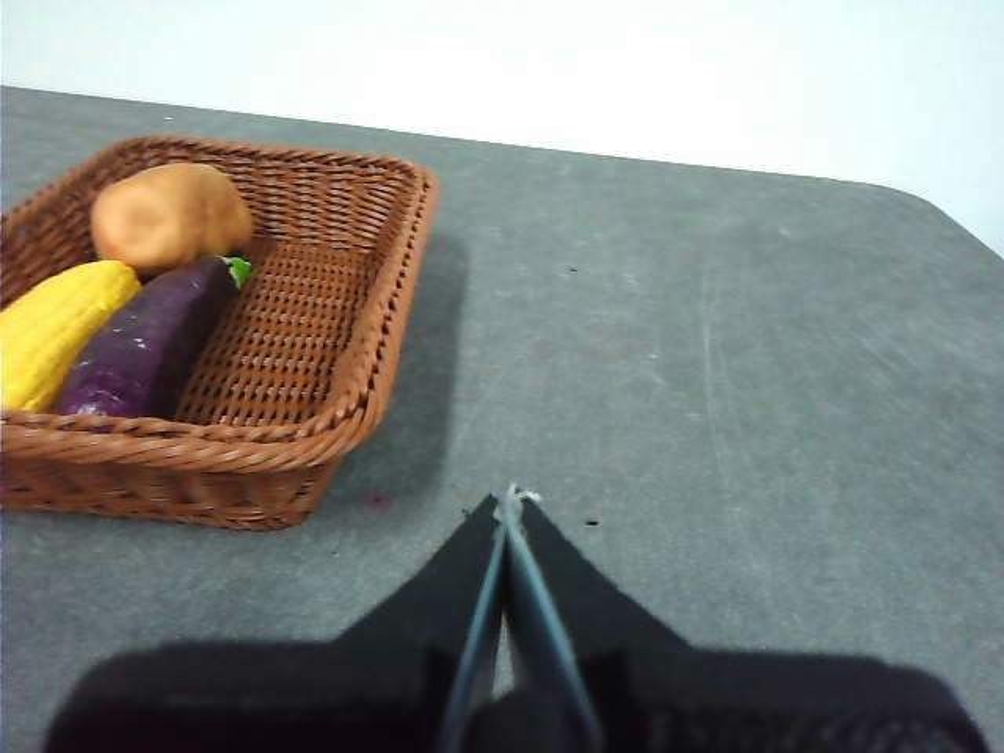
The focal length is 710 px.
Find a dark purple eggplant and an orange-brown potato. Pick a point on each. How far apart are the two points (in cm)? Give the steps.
Dark purple eggplant: pixel (130, 369), depth ~ 26.7 cm
Orange-brown potato: pixel (165, 215), depth ~ 35.4 cm
Gap across the image ~ 8.3 cm
Depth gap = 35.4 - 26.7 = 8.7 cm
Total distance = sqrt(gap across the image**2 + depth gap**2) = sqrt(8.3**2 + 8.7**2) = 12.0 cm
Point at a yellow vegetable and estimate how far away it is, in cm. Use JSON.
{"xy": [50, 322], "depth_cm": 28.3}
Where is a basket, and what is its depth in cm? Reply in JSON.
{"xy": [291, 383], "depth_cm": 33.6}
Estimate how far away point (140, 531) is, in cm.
26.8
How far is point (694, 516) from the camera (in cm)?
30.8
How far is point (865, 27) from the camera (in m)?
0.650
